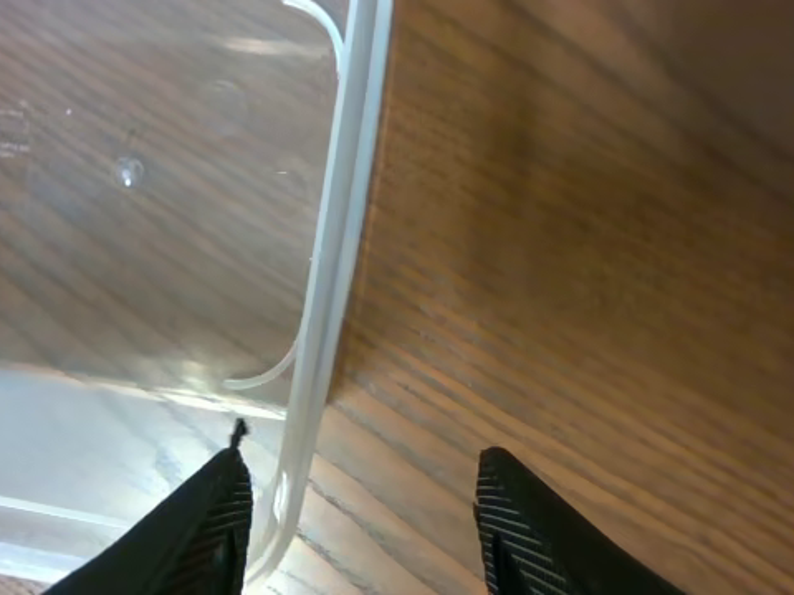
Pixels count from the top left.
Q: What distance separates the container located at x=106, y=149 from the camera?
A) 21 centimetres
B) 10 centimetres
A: A
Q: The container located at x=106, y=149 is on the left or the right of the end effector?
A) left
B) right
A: A
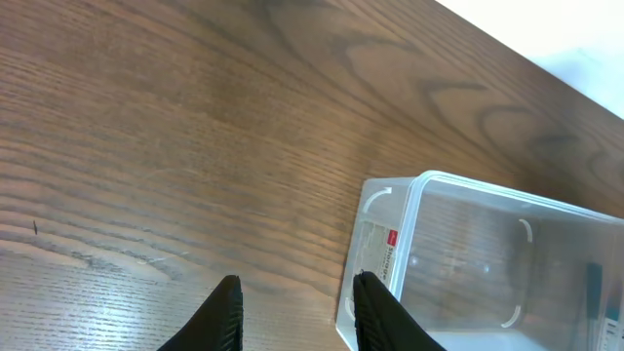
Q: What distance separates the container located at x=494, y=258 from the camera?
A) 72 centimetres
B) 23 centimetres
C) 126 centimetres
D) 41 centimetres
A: D
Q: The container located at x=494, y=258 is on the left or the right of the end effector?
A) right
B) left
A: A
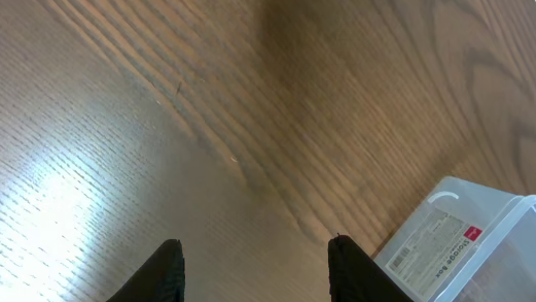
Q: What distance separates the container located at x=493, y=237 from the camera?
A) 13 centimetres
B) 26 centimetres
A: B
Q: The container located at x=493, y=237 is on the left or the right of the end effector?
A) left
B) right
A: B
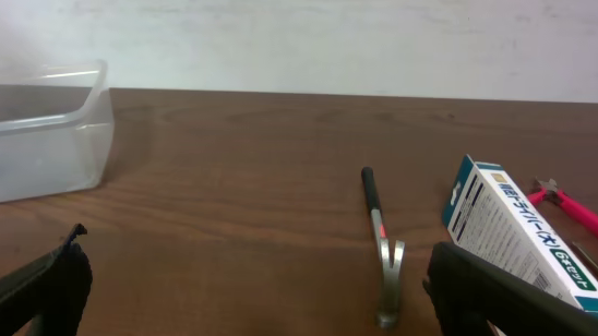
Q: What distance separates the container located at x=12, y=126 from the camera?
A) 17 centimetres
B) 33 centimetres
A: B
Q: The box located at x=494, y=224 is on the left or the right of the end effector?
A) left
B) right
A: B
